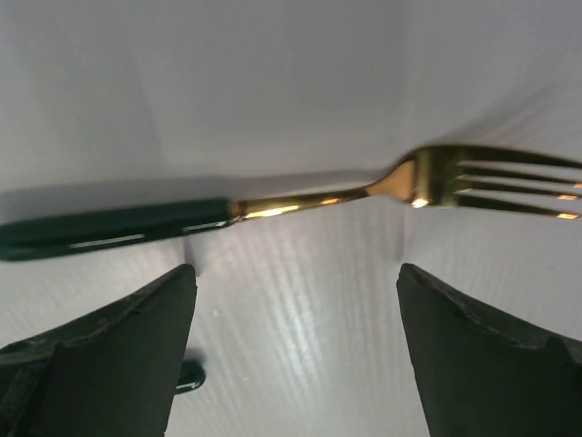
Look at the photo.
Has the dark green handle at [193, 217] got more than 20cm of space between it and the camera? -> No
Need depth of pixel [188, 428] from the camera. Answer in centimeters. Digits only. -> 22
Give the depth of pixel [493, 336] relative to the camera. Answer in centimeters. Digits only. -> 8
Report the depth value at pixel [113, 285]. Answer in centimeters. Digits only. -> 15
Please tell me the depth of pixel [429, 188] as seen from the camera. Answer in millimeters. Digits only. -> 131
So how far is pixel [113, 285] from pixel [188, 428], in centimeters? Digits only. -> 12
